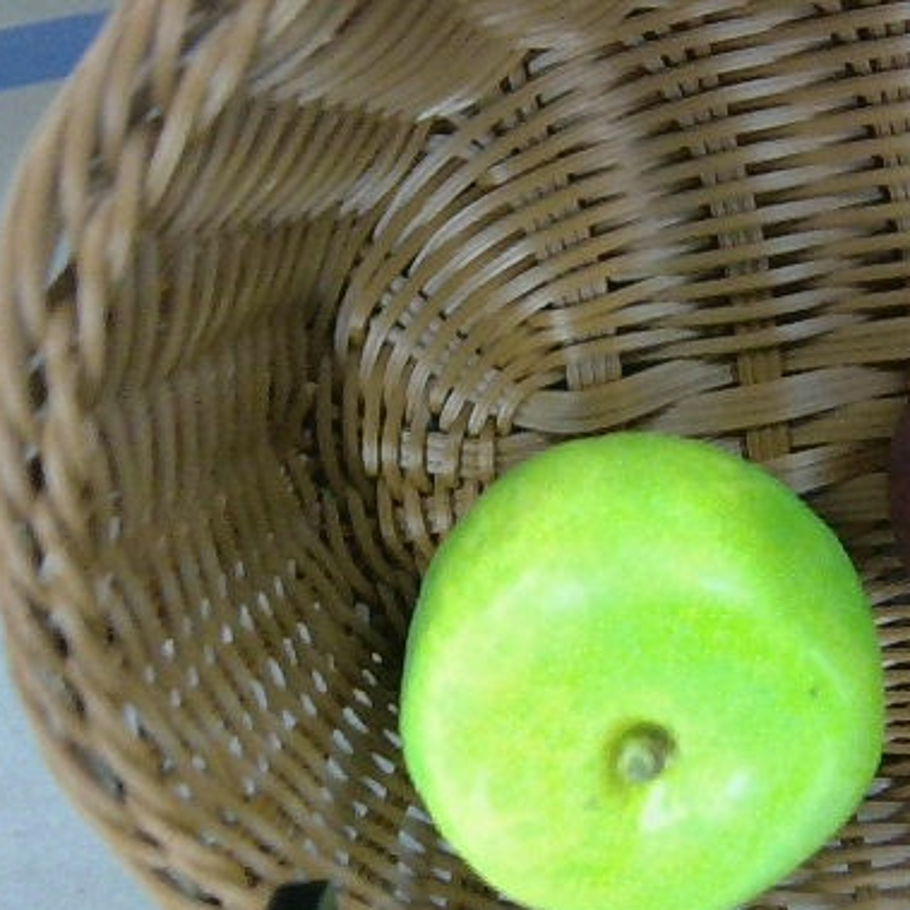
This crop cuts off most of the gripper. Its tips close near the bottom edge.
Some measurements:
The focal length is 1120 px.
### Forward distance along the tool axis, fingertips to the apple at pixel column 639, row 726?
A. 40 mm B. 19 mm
B

